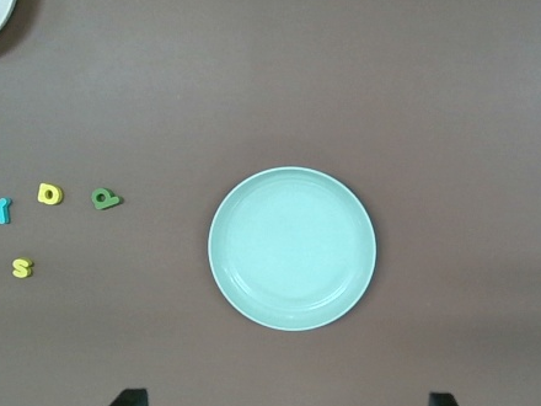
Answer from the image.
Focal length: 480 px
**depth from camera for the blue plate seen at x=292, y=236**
around 58.2 centimeters

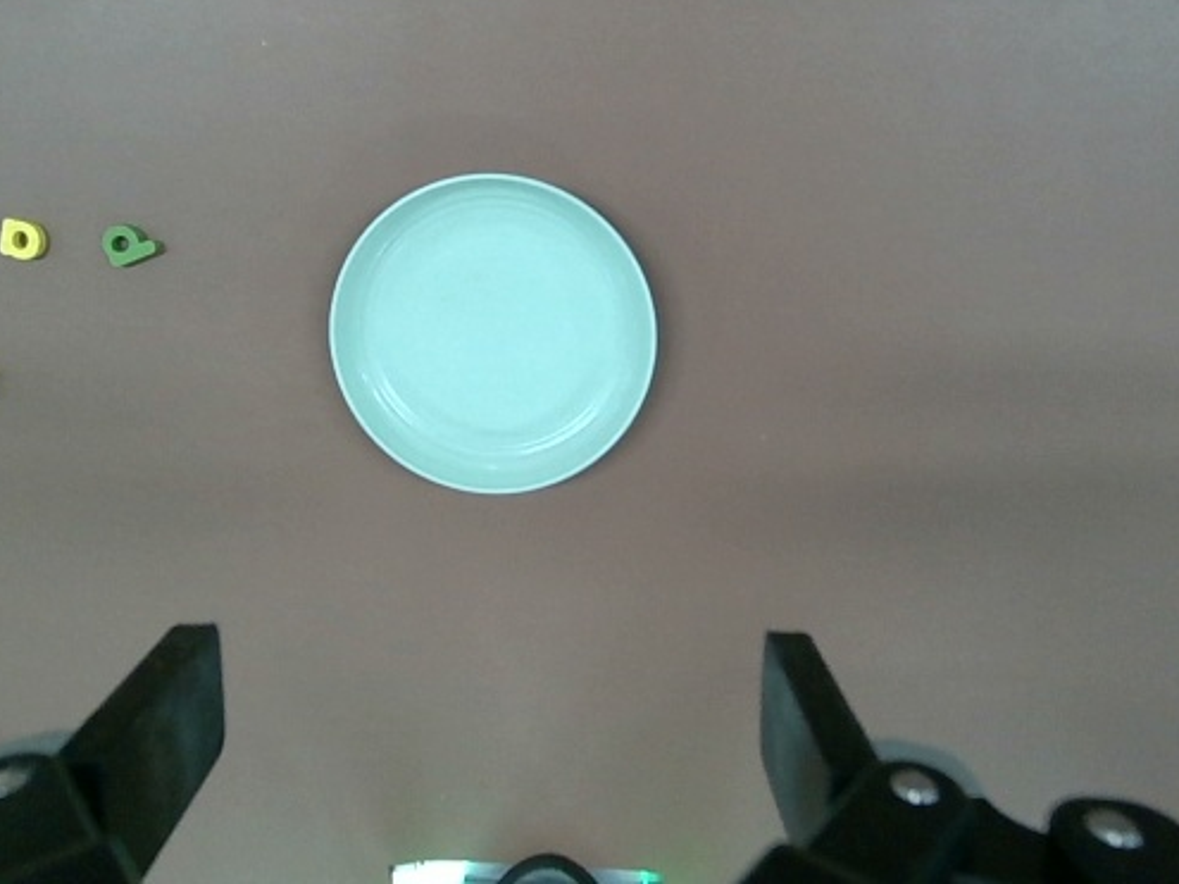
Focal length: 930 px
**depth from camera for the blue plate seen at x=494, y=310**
around 57.8 centimeters

